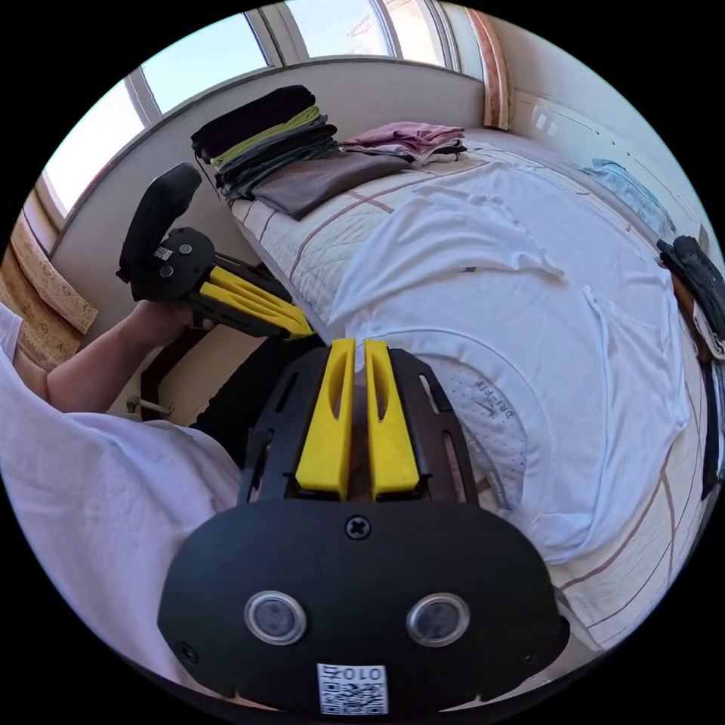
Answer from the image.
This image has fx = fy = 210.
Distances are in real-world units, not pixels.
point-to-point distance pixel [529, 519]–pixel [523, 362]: 0.140 metres
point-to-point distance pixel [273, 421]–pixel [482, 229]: 0.270 metres
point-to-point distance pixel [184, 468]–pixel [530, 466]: 0.307 metres
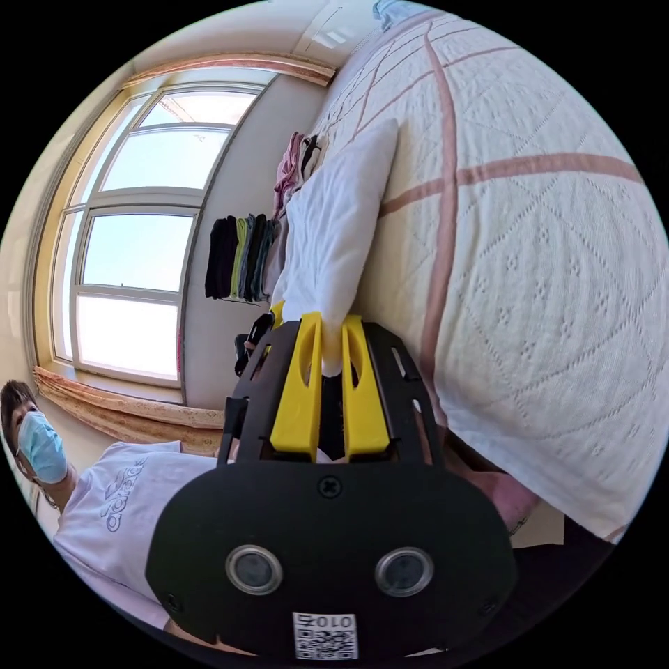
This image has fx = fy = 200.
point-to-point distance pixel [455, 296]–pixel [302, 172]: 0.563 metres
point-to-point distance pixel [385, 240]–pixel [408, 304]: 0.055 metres
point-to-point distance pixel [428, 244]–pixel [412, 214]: 0.029 metres
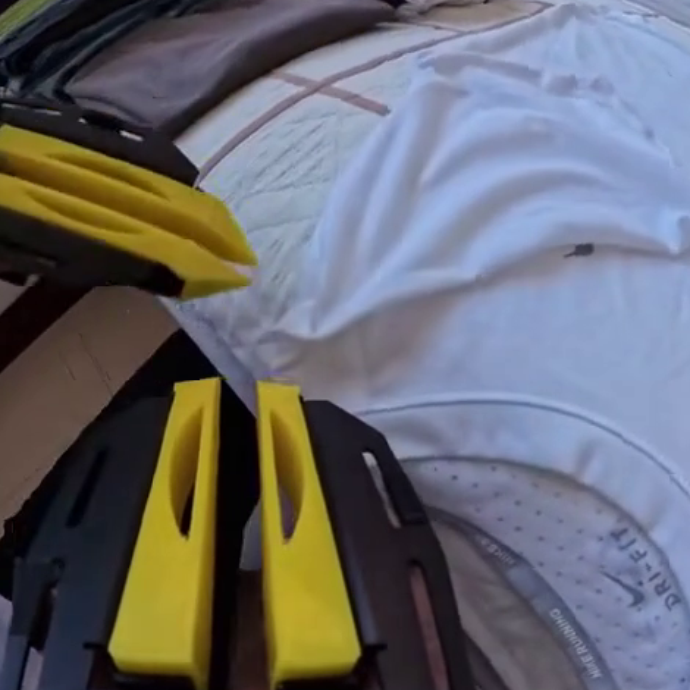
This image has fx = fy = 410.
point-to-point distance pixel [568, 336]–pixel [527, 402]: 0.032 metres
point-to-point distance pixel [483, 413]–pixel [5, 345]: 1.282 metres
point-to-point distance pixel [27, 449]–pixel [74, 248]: 1.046 metres
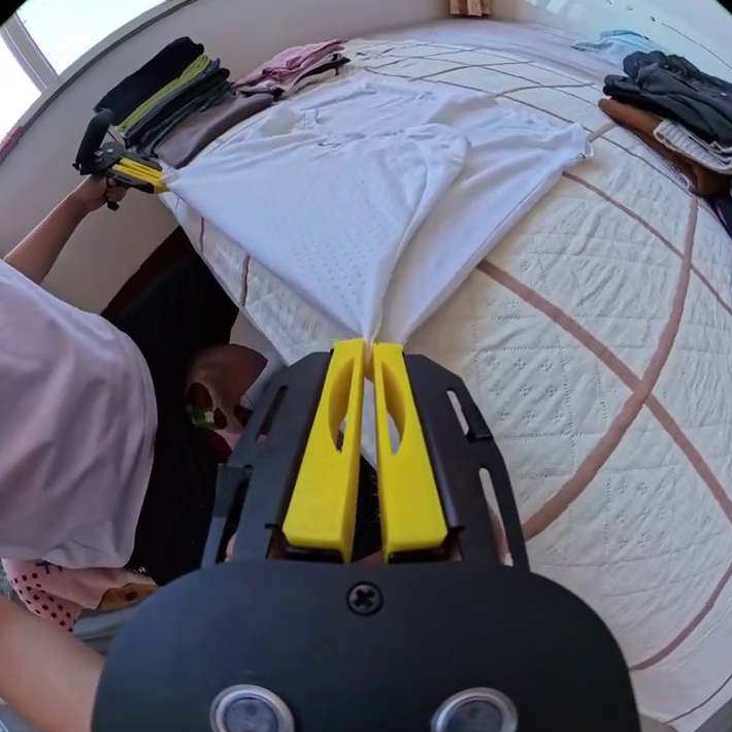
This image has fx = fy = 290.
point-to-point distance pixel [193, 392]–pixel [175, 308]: 0.162 metres
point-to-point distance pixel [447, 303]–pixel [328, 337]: 0.100 metres
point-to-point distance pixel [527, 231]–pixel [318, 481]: 0.257 metres
